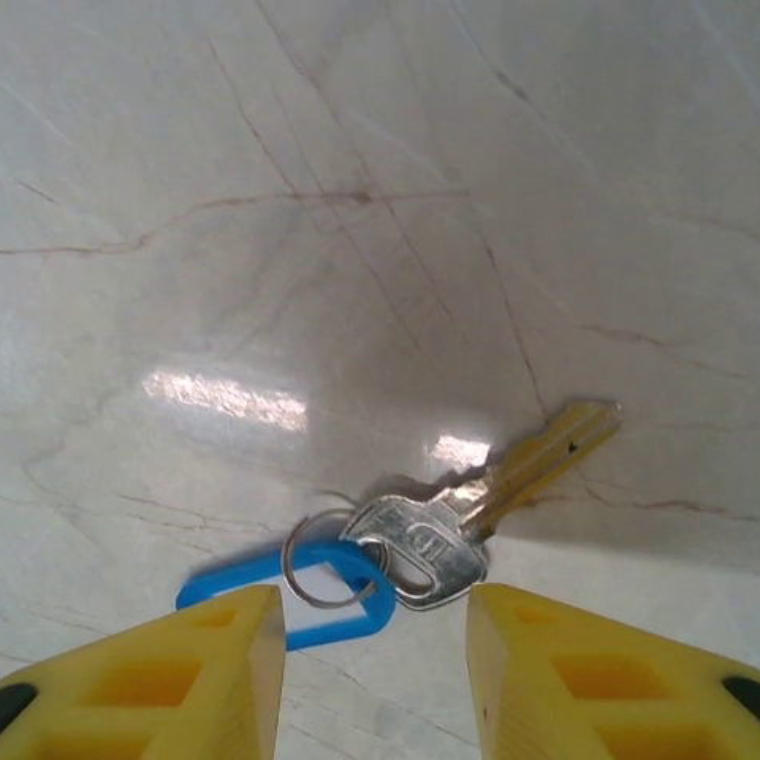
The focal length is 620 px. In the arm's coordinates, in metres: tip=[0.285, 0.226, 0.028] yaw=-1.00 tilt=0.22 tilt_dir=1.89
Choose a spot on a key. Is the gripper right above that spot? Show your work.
Key: at (439, 531)
Going straight down, the gripper lands at: (393, 545)
Offset right in the image: about 0.008 m
Offset up in the image: about 0.005 m
Image right, in the arm's axes = (cos(yaw), sin(yaw)) = (cos(-1.00), sin(-1.00)) = (0.540, -0.841)
Image up, in the arm's axes = (-sin(yaw), cos(yaw)) = (0.841, 0.540)
Move = offset right * image right + offset up * image up = 0.008 * (0.540, -0.841) + 0.005 * (0.841, 0.540) = (0.009, -0.004) m
Target = tip + move = (0.285, 0.226) + (0.009, -0.004) = (0.294, 0.222) m
Distance to move = sqrt(0.009^2 + (-0.004)^2) = 0.010 m
Lined up (within 0.02 m)? 0.010 < 0.02, so yes
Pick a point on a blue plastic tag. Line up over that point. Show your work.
Blue plastic tag: at (333, 569)
Going straight down, the gripper lands at: (393, 545)
Offset right in the image: about -0.012 m
Offset up in the image: about -0.007 m
Image right, in the arm's axes = (cos(yaw), sin(yaw)) = (cos(-1.00), sin(-1.00)) = (0.540, -0.841)
Image up, in the arm's axes = (-sin(yaw), cos(yaw)) = (0.841, 0.540)
Move = offset right * image right + offset up * image up = -0.012 * (0.540, -0.841) + (-0.007) * (0.841, 0.540) = (-0.012, 0.006) m
Target = tip + move = (0.285, 0.226) + (-0.012, 0.006) = (0.273, 0.232) m
Distance to move = sqrt((-0.012)^2 + 0.006^2) = 0.013 m
Already lined up (within 0.02 m)? 0.013 < 0.02, so yes
